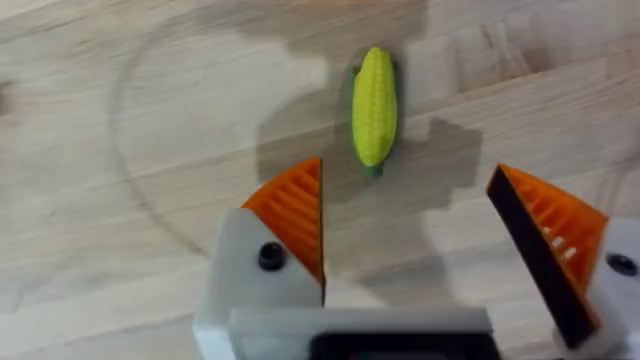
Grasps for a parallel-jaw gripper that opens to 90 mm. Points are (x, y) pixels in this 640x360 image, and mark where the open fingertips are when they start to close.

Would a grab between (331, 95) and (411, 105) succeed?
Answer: Yes

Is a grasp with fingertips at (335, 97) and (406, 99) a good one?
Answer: Yes

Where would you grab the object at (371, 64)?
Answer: [[337, 116], [403, 116]]

